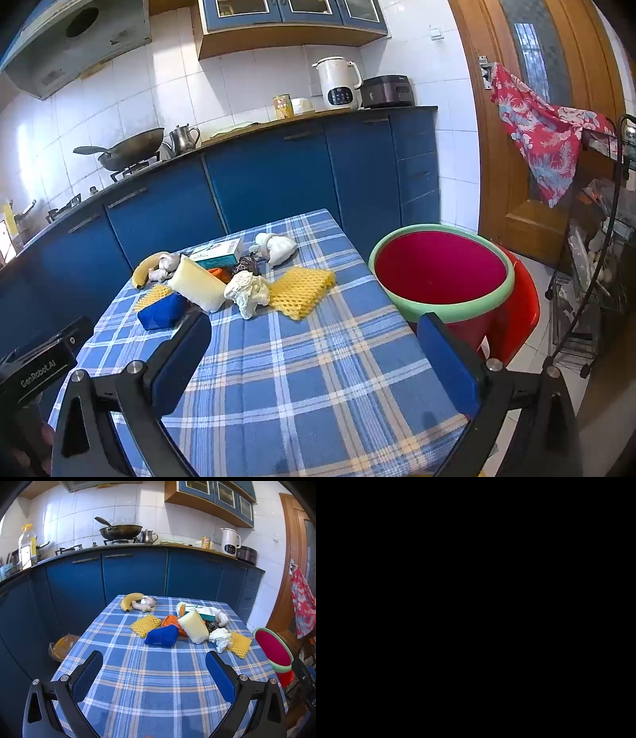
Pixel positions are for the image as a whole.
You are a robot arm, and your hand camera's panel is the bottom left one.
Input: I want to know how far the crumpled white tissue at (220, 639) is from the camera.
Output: 26.4 centimeters
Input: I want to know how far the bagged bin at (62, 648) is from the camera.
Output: 64.5 centimeters
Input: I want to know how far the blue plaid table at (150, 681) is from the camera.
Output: 20.9 centimeters
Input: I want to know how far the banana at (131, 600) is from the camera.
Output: 46.9 centimeters
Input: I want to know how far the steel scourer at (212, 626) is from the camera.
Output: 32.3 centimeters
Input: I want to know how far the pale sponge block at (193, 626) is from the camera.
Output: 28.5 centimeters
